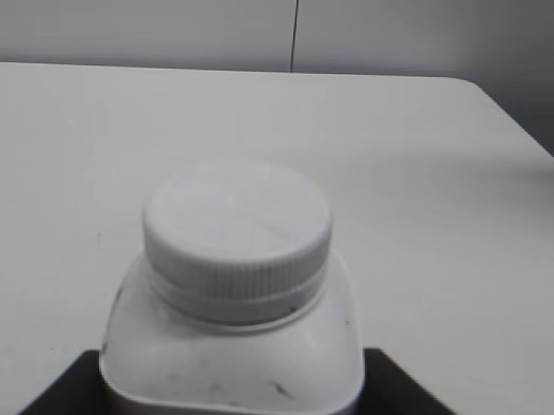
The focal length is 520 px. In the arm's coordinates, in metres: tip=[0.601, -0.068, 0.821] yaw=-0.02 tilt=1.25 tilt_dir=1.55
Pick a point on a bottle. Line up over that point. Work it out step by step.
Bottle: pixel (230, 364)
Spot straight below the gripper: (229, 373)
Gap right in the image ≈ 0.000 m
Gap up in the image ≈ -0.013 m
Image right, in the arm's axes = (cos(yaw), sin(yaw)) = (cos(-0.02), sin(-0.02)) = (1.000, -0.020)
Image up, in the arm's axes = (-sin(yaw), cos(yaw)) = (0.020, 1.000)
Move = gap right × image right + gap up × image up = 0.000 × (1.000, -0.020) + (-0.013) × (0.020, 1.000) = (0.000, -0.013) m
New position = tip + move = (0.601, -0.068) + (0.000, -0.013) = (0.601, -0.081) m
Distance to move = √(0.000² + (-0.013)²) = 0.013 m
Lined up already (within 0.02 m)? 0.013 < 0.02, so yes
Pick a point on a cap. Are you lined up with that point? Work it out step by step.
Cap: pixel (237, 238)
Spot straight below the gripper: (229, 373)
Gap right in the image ≈ 0.002 m
Gap up in the image ≈ -0.001 m
Image right, in the arm's axes = (cos(yaw), sin(yaw)) = (cos(-0.02), sin(-0.02)) = (1.000, -0.020)
Image up, in the arm's axes = (-sin(yaw), cos(yaw)) = (0.020, 1.000)
Move = gap right × image right + gap up × image up = 0.002 × (1.000, -0.020) + (-0.001) × (0.020, 1.000) = (0.002, -0.001) m
New position = tip + move = (0.601, -0.068) + (0.002, -0.001) = (0.603, -0.069) m
Distance to move = √(0.002² + (-0.001)²) = 0.002 m
Lined up (within 0.02 m)? 0.002 < 0.02, so yes
